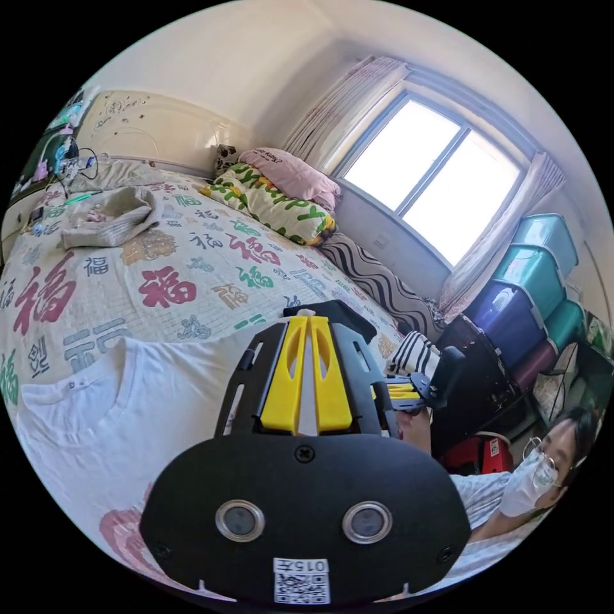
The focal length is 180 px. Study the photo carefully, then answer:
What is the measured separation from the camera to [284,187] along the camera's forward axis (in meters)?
1.075

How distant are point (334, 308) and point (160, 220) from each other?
0.698m

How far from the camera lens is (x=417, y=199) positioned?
1.278 meters

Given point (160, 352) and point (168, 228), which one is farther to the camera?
point (168, 228)

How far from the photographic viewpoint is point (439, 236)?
1.283 metres

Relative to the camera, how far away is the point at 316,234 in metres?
1.055

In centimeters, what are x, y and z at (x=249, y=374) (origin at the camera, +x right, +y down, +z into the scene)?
(-2.8, 2.9, 7.8)

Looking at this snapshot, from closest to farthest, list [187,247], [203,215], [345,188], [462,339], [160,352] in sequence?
[160,352]
[187,247]
[203,215]
[462,339]
[345,188]

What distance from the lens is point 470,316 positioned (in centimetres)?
89.0

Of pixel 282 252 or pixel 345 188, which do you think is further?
pixel 345 188

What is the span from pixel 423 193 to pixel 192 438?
6.703 ft

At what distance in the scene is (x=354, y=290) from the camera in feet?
3.427

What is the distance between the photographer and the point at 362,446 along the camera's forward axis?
4.6cm

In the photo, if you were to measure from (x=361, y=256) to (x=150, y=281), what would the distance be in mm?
1169

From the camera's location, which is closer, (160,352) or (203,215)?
(160,352)

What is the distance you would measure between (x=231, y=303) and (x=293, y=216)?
84.6 cm

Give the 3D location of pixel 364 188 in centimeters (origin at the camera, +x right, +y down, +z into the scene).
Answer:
(55.4, -122.3, 148.0)

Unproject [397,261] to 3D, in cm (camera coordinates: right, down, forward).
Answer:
(73.0, -41.8, 134.1)

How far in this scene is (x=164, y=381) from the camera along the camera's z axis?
0.659 ft

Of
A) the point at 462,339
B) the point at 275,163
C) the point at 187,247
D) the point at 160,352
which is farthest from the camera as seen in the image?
the point at 275,163

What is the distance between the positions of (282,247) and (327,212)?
55.6cm

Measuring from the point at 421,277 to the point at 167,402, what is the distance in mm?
1619

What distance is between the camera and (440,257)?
3.931ft
